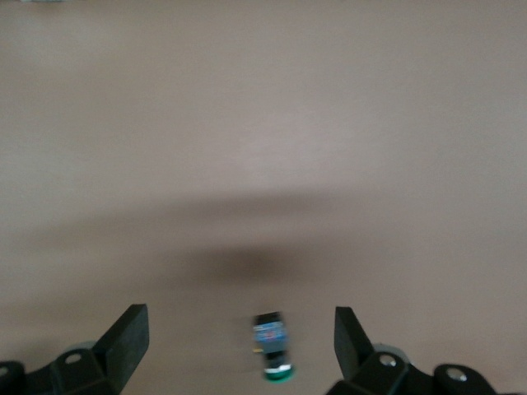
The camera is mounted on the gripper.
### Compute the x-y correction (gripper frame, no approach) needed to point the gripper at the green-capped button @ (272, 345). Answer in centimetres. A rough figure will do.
2cm to the right, 15cm down

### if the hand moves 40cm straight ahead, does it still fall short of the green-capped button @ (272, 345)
No

